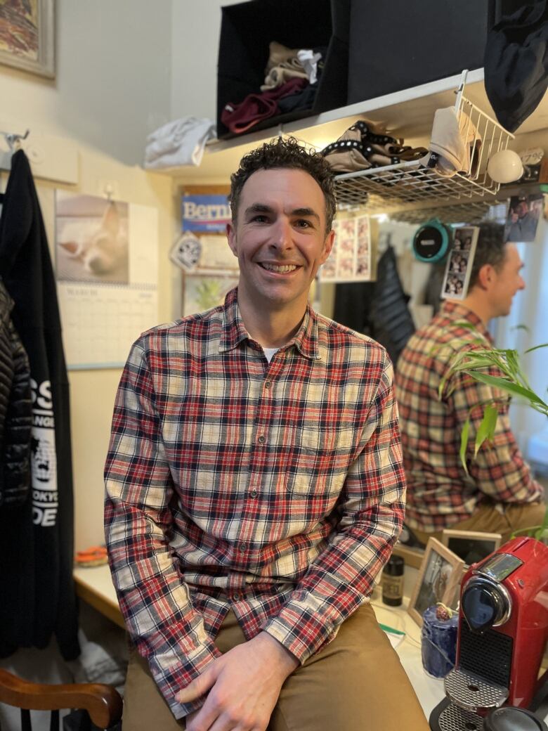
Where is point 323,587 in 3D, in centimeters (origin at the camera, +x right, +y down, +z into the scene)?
(9, 40, 99)

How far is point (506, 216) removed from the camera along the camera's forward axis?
1.36m

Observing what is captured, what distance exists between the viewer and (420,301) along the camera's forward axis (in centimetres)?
274

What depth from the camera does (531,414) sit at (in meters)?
2.83

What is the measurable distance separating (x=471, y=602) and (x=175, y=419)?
616 mm

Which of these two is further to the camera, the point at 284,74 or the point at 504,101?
the point at 284,74

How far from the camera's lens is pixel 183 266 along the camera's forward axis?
200 centimetres

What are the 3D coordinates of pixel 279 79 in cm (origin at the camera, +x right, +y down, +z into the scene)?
(2, -77, 146)

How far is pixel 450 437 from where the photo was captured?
1.69 m

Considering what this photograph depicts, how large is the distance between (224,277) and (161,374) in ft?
3.42

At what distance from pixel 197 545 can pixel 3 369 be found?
719mm

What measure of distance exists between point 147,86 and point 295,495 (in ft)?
5.30

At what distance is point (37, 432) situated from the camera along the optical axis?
1.54 m

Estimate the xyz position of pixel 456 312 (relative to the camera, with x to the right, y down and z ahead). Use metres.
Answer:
(0.61, -0.18, 1.80)

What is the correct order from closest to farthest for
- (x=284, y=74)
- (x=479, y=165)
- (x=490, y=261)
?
1. (x=479, y=165)
2. (x=284, y=74)
3. (x=490, y=261)

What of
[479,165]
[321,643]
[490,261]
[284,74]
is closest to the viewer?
[321,643]

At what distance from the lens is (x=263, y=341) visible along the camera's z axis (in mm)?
1116

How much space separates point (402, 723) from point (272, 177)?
98cm

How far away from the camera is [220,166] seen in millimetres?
1817

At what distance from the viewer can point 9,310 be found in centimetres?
145

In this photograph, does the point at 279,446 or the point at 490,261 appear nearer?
the point at 279,446

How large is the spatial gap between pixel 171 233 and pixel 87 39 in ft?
2.15

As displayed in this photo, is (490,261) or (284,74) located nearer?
(284,74)
